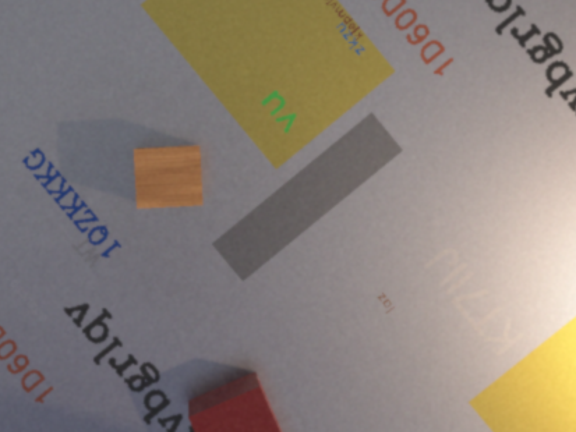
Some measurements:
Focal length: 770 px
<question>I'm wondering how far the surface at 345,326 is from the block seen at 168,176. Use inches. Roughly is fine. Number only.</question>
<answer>6</answer>
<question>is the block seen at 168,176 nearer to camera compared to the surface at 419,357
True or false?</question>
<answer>true</answer>
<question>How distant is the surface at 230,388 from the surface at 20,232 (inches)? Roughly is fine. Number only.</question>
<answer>6</answer>
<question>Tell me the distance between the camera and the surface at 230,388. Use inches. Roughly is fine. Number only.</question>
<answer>18</answer>
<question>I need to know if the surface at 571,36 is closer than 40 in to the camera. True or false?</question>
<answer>true</answer>
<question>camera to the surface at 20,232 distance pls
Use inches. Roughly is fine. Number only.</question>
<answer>18</answer>
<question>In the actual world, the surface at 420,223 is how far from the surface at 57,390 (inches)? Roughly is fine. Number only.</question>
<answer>10</answer>
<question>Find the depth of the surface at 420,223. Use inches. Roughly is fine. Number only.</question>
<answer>19</answer>
